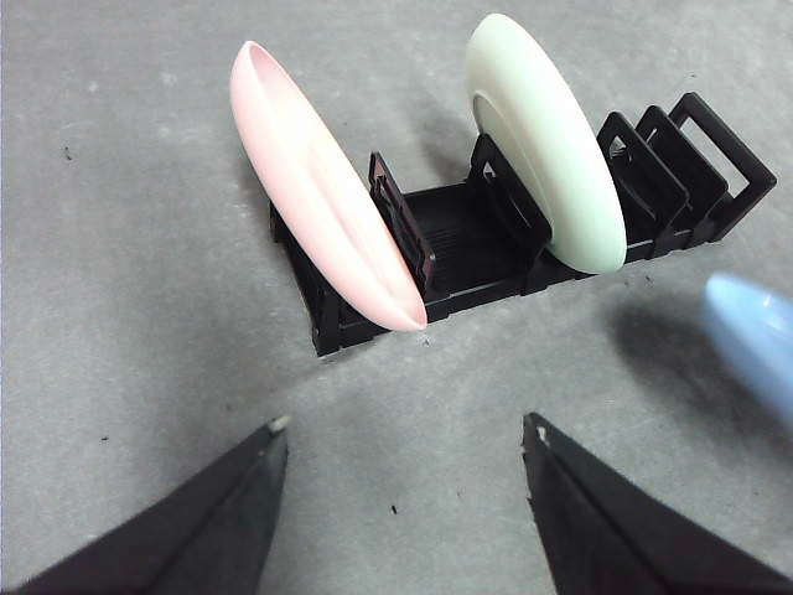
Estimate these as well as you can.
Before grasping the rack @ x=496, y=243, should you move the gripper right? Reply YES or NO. YES.
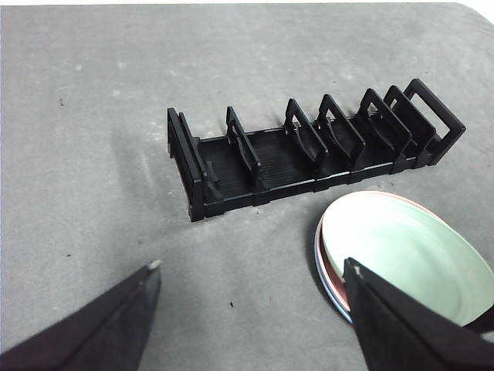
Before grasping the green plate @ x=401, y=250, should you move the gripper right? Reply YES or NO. YES.
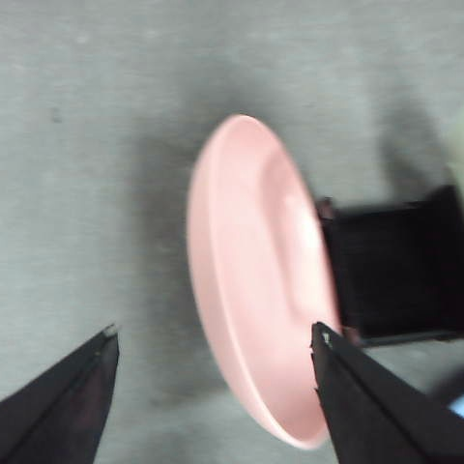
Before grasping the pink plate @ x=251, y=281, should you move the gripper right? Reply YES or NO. YES.
